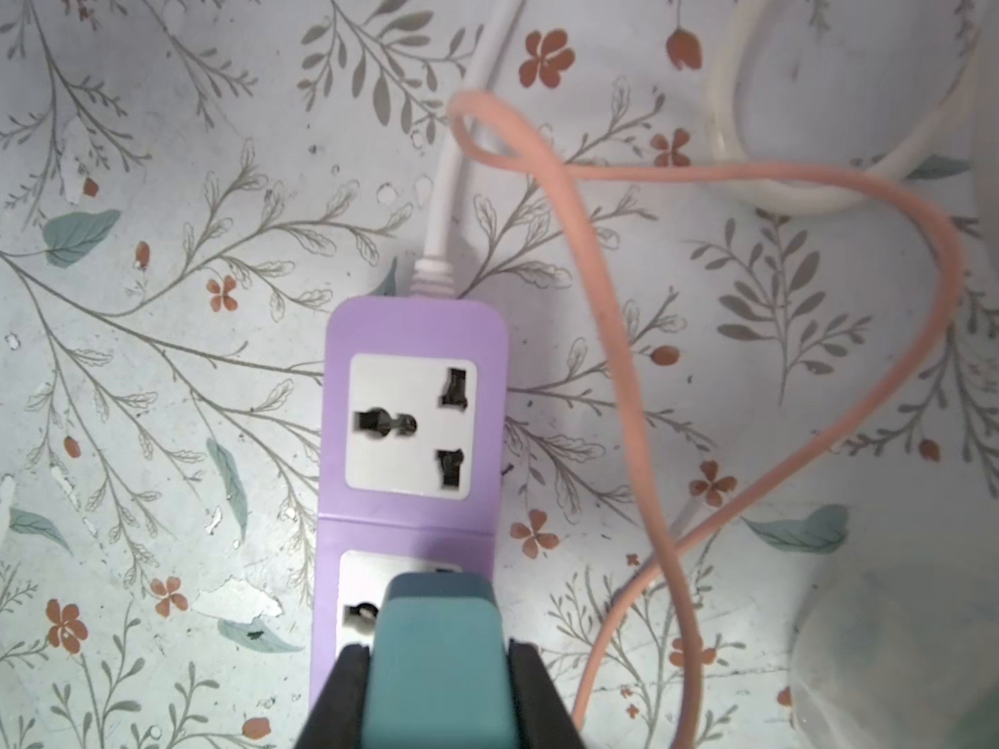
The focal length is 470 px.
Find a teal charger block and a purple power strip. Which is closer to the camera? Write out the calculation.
Teal charger block: at (441, 722), depth ≈ 7.1 cm
Purple power strip: at (381, 523), depth ≈ 12.1 cm
Comparison: 7.1 < 12.1
Closer: teal charger block
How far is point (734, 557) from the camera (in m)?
0.141
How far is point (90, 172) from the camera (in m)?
0.166
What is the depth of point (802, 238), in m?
0.134
